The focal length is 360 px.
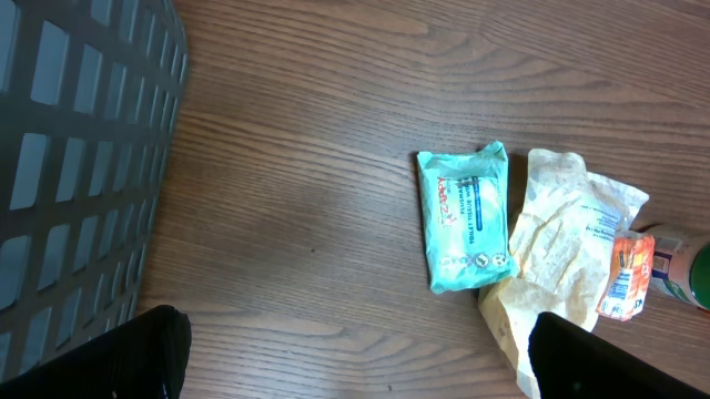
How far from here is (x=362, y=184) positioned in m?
0.323

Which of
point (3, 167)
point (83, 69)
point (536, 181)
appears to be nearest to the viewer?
point (3, 167)

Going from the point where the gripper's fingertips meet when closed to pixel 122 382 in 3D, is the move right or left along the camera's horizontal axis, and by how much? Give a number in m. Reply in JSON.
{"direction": "left", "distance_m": 0.048}

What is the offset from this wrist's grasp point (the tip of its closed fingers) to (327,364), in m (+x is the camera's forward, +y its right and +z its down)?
(0.239, -0.027, 0.118)

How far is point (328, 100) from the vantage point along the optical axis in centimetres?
31.3

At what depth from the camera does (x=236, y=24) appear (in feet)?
0.981

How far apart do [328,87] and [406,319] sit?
0.224 m

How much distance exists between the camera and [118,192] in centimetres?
21.0

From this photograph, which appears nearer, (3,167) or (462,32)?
(3,167)

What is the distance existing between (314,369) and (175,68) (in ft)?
0.919

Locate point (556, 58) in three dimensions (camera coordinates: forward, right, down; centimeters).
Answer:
(33.2, 18.5, -13.3)

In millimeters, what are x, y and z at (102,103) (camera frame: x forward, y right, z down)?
(167, -120, -46)

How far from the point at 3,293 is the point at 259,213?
0.632 ft

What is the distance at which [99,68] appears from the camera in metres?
0.158

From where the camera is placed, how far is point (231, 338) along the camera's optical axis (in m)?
0.322

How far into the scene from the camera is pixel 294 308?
1.070ft

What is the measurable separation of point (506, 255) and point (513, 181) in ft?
0.235

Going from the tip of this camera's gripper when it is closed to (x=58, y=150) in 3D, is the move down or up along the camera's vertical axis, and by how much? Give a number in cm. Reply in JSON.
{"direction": "up", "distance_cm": 5.4}

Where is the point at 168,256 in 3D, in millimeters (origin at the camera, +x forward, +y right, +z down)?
(310, -164, 48)

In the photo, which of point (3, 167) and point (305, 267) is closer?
point (3, 167)

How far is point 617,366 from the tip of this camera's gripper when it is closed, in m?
0.057

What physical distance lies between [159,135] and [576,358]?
0.910ft

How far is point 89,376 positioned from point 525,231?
315mm

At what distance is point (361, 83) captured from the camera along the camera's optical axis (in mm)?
314

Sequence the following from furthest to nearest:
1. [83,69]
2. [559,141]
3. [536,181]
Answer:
[559,141], [536,181], [83,69]

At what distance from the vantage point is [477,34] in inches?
12.67

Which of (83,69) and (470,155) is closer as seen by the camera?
(83,69)
